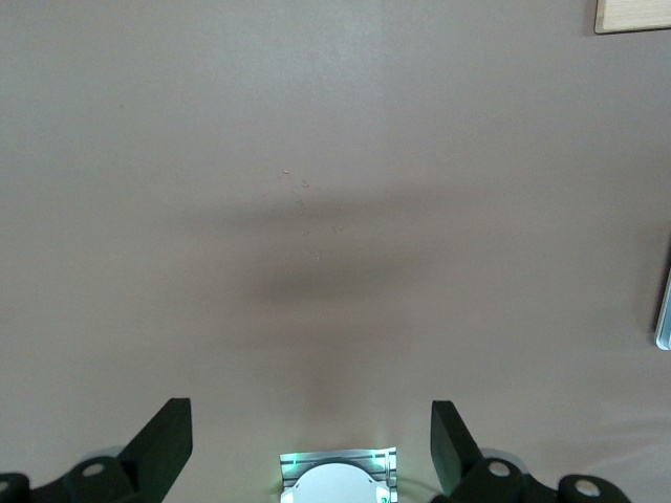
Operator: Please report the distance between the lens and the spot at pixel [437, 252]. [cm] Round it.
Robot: 56 centimeters
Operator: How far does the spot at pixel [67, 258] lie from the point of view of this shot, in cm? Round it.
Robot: 55 centimeters
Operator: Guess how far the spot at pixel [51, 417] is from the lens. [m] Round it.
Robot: 0.64 meters
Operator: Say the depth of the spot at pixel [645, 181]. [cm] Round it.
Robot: 54 centimeters
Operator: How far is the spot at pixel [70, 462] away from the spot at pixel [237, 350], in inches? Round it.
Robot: 14 inches
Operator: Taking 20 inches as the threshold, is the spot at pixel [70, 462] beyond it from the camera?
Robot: yes
